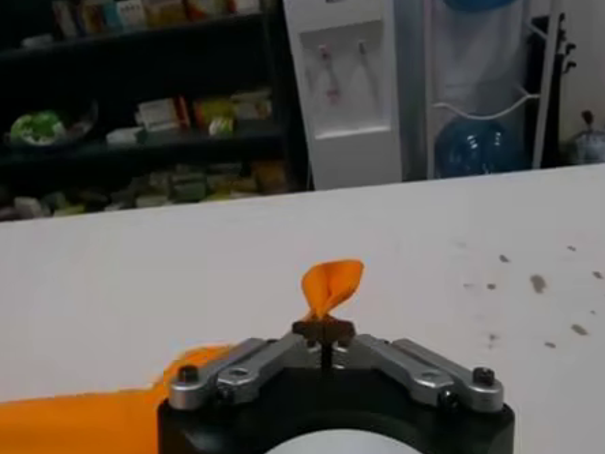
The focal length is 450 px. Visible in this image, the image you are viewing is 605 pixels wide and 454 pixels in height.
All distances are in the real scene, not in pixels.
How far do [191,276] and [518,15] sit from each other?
157.2 centimetres

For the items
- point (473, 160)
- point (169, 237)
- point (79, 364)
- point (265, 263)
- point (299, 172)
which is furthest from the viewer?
point (299, 172)

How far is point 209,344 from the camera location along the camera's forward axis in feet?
1.00

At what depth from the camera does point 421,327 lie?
0.939 ft

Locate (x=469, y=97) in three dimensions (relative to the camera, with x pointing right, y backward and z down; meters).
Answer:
(0.609, -1.641, -0.472)

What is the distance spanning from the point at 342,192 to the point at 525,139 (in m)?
1.28

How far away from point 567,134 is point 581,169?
150.4 cm

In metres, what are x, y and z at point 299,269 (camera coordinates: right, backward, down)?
(-0.003, -0.355, 0.033)

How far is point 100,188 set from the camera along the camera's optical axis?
1989 mm

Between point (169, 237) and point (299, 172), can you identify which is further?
point (299, 172)

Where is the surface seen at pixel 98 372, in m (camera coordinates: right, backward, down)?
(-0.136, -0.299, 0.097)

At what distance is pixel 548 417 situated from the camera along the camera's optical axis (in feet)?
0.74

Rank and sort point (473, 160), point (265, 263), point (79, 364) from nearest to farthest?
point (79, 364), point (265, 263), point (473, 160)

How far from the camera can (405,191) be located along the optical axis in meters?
0.42

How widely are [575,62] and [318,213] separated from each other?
157.5 cm

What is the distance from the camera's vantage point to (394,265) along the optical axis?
341 millimetres

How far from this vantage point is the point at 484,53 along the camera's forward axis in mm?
1568

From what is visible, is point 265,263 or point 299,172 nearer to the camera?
point 265,263

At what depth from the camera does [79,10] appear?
5.257 feet

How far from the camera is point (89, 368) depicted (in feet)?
1.00

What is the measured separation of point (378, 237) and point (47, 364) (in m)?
0.26

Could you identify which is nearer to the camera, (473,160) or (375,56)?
(375,56)

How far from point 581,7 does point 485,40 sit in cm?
30.2
